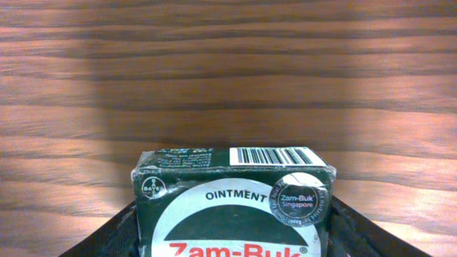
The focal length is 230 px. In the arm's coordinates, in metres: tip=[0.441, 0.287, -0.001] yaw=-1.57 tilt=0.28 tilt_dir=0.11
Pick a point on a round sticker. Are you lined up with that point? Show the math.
Round sticker: pixel (298, 202)
Spot straight below the gripper: (225, 212)
Offset right in the picture ≈ 0.022 m
Offset up in the picture ≈ 0.017 m
Picture right, in the arm's axes = (cos(yaw), sin(yaw)) = (cos(-1.57), sin(-1.57)) = (0.001, -1.000)
Picture up, in the arm's axes = (-sin(yaw), cos(yaw)) = (1.000, 0.001)
Move = offset right × picture right + offset up × picture up = 0.022 × (0.001, -1.000) + 0.017 × (1.000, 0.001) = (0.017, -0.022) m
Goal = tip + move = (0.441, 0.287) + (0.017, -0.022) = (0.458, 0.265) m
Length of the move = √(0.017² + (-0.022)²) = 0.028 m
Lined up (within 0.02 m)? 0.028 ≥ 0.02, so no
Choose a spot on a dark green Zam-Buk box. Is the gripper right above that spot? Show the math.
Dark green Zam-Buk box: pixel (233, 202)
Spot straight below the gripper: (225, 212)
Offset right in the picture ≈ 0.003 m
Offset up in the picture ≈ 0.017 m
Picture right, in the arm's axes = (cos(yaw), sin(yaw)) = (cos(-1.57), sin(-1.57)) = (0.001, -1.000)
Picture up, in the arm's axes = (-sin(yaw), cos(yaw)) = (1.000, 0.001)
Move = offset right × picture right + offset up × picture up = 0.003 × (0.001, -1.000) + 0.017 × (1.000, 0.001) = (0.017, -0.003) m
Goal = tip + move = (0.441, 0.287) + (0.017, -0.003) = (0.458, 0.284) m
Length of the move = √(0.017² + (-0.003)²) = 0.017 m
Lined up (within 0.02 m)? 0.017 < 0.02, so yes
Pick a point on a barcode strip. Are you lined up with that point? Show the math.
Barcode strip: pixel (288, 156)
Spot straight below the gripper: (225, 212)
Offset right in the picture ≈ 0.021 m
Offset up in the picture ≈ 0.028 m
Picture right, in the arm's axes = (cos(yaw), sin(yaw)) = (cos(-1.57), sin(-1.57)) = (0.001, -1.000)
Picture up, in the arm's axes = (-sin(yaw), cos(yaw)) = (1.000, 0.001)
Move = offset right × picture right + offset up × picture up = 0.021 × (0.001, -1.000) + 0.028 × (1.000, 0.001) = (0.028, -0.021) m
Goal = tip + move = (0.441, 0.287) + (0.028, -0.021) = (0.469, 0.266) m
Length of the move = √(0.028² + (-0.021)²) = 0.035 m
Lined up (within 0.02 m)? 0.035 ≥ 0.02, so no
